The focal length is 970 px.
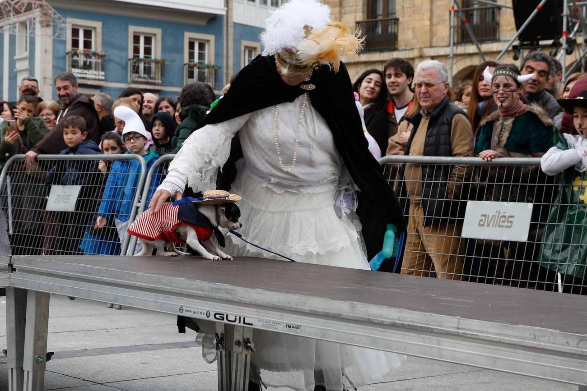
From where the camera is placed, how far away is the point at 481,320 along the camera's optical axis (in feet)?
8.60

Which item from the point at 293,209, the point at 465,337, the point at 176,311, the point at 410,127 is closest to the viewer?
the point at 465,337

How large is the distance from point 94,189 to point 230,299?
177 inches

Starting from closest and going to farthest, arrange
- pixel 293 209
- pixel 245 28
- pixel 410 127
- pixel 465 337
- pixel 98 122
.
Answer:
pixel 465 337, pixel 293 209, pixel 410 127, pixel 98 122, pixel 245 28

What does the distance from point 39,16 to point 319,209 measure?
39.6m

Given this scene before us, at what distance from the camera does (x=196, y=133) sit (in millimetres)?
4711

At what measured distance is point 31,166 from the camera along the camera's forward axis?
816 cm

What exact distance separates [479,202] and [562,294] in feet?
8.05

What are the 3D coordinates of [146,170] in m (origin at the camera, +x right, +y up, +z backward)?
(-1.16, 0.20, -7.67)

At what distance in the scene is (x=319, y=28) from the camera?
15.0ft

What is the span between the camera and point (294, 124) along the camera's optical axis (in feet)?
15.5

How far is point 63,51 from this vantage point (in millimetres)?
42739

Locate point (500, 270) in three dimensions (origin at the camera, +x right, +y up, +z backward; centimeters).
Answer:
(125, -45, -586)

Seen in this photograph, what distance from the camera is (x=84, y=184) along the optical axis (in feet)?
25.5

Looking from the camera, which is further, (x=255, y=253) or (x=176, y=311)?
(x=255, y=253)

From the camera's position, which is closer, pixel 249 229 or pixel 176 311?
pixel 176 311

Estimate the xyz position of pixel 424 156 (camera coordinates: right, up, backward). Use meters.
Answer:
(0.89, 0.27, -6.55)

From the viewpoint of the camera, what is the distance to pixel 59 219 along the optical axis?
25.7 ft

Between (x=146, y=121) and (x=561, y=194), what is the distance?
20.4ft

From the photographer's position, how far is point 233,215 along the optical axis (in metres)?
4.60

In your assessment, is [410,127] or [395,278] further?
[410,127]

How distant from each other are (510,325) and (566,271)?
3.18m

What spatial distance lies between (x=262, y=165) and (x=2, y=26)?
43425mm
